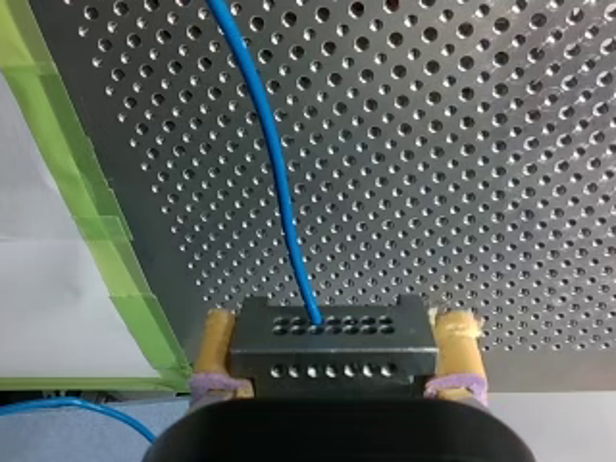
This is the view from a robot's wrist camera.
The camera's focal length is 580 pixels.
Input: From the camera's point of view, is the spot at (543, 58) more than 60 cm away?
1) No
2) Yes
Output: 1
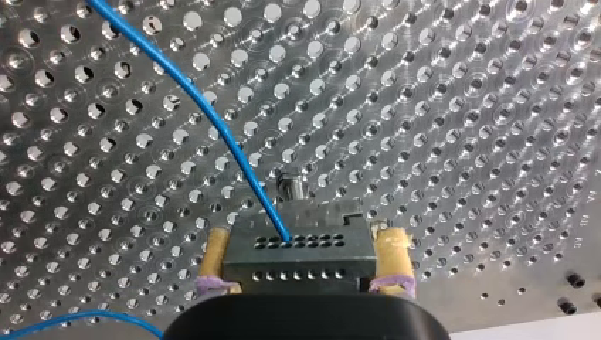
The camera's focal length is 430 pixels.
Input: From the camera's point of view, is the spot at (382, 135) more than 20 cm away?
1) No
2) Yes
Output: 2
